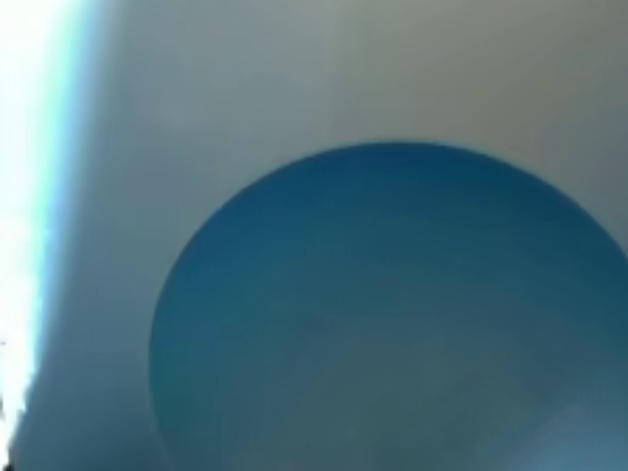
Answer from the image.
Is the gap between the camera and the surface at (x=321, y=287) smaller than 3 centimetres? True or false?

false

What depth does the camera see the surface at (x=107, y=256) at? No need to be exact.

8 centimetres

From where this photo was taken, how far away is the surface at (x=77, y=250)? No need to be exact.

8 centimetres

